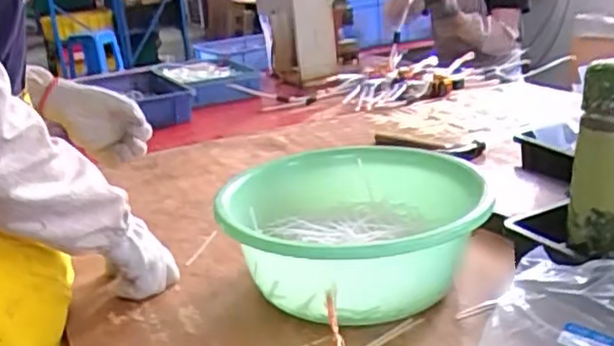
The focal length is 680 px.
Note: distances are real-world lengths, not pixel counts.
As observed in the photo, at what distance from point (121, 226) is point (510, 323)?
0.422 meters

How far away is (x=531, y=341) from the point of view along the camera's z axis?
0.614 metres

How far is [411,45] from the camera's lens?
8.568 ft

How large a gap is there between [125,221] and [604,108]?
0.524 meters

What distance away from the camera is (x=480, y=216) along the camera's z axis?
69.2 cm

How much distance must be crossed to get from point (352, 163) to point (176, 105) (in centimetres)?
80.5

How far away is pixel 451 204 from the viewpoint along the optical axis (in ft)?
2.853

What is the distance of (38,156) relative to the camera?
653 millimetres

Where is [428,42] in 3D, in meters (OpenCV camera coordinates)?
(0.463, -0.499, 2.610)

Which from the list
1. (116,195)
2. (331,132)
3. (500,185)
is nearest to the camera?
(116,195)

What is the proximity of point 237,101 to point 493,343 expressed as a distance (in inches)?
49.42

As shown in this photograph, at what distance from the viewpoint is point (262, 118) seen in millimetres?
1695

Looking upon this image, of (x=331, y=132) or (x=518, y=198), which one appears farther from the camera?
(x=331, y=132)

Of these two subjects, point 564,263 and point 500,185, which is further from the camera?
point 500,185

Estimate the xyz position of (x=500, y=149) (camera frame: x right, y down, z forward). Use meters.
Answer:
(0.349, -0.042, 1.233)

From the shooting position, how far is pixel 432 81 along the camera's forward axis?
166.4cm

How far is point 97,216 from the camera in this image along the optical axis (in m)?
0.715

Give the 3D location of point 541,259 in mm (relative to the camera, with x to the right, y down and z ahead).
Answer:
(244, 91, 714)

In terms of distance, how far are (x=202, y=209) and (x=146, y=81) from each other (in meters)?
0.923

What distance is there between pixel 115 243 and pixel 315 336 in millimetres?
250

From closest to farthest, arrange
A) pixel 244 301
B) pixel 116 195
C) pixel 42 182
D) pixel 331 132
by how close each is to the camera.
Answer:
pixel 42 182 → pixel 116 195 → pixel 244 301 → pixel 331 132

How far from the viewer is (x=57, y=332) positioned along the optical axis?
753 mm
